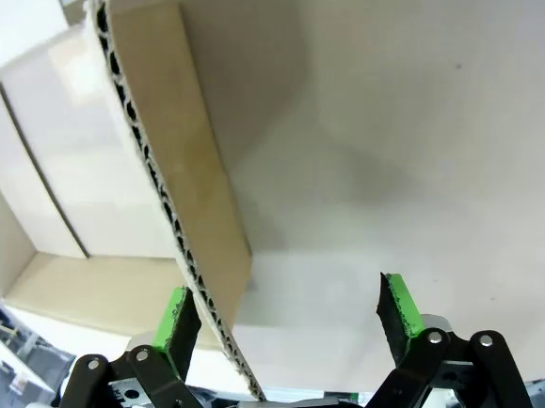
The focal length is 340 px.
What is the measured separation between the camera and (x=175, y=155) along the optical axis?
19.1cm

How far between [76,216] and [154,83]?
25.0 centimetres

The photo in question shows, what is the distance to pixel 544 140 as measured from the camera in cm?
19.9

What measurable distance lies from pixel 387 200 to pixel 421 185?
0.03 meters

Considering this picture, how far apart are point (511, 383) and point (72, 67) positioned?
0.32 m

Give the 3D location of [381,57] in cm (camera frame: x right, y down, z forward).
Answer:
(7.0, -9.4, 19.9)

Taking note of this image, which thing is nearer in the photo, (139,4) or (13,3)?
(13,3)

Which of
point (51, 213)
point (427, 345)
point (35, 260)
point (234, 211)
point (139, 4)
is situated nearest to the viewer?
point (427, 345)

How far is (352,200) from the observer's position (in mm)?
271

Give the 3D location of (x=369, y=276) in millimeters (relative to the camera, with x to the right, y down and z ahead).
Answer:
(95, 71, 321)

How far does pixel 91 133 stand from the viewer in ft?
0.88

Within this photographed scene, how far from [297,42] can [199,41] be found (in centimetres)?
6.8

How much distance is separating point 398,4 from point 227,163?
174 millimetres

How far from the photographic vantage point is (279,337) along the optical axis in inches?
16.55

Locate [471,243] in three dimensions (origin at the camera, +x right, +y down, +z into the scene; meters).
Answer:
(0.178, 0.034, 0.271)

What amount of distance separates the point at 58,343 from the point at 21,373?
1.88 meters

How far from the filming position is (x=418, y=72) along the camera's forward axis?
19.9cm

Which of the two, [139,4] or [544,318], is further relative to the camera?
[544,318]

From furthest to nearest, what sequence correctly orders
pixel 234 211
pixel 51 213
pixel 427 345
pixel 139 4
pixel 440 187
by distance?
1. pixel 51 213
2. pixel 234 211
3. pixel 440 187
4. pixel 139 4
5. pixel 427 345

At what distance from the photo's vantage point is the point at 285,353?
44.6 centimetres

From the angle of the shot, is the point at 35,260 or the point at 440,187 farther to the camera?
the point at 35,260

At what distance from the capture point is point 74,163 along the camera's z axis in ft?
0.97

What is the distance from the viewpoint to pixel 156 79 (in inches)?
6.75
